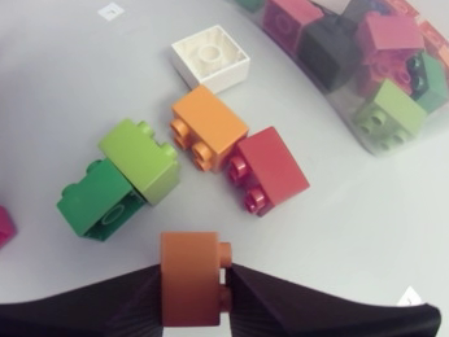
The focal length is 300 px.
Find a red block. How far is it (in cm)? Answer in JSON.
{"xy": [270, 169], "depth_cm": 12.1}
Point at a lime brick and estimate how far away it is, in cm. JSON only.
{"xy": [140, 158], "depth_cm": 12.3}
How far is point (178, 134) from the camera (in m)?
0.136
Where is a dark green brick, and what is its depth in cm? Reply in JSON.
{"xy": [99, 200], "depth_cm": 11.9}
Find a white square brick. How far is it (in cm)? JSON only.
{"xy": [212, 58], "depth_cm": 14.9}
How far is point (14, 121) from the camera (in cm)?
16.5
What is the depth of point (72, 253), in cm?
14.5
